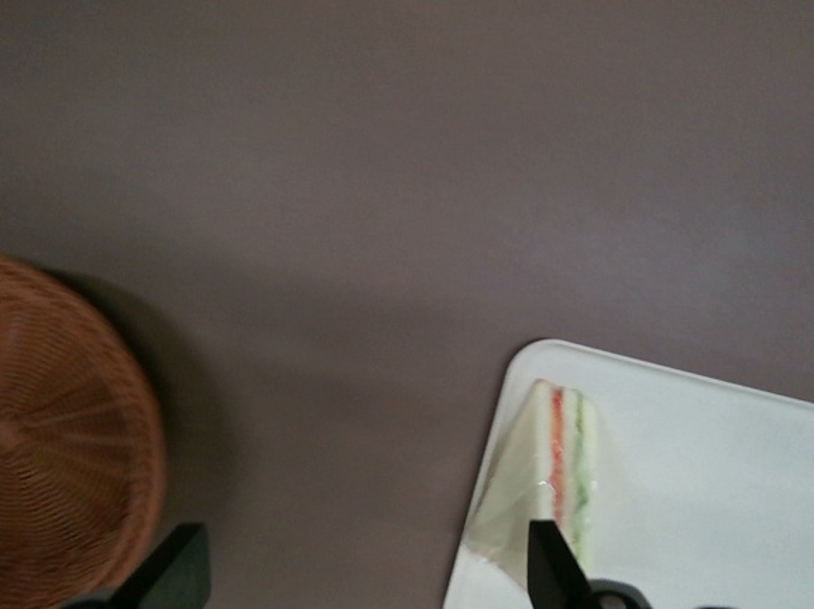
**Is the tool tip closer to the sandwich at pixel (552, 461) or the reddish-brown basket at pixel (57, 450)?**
The sandwich.

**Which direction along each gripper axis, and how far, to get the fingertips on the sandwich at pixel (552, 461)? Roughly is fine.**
Right 99 mm, down 80 mm and forward 249 mm.

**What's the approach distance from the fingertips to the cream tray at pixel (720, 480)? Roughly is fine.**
242 mm.

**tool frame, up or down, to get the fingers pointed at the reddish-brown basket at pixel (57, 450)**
Down.

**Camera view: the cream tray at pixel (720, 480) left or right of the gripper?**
Right.

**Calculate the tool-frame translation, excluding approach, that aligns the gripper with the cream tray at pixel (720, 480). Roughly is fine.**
Right 228 mm and down 93 mm.

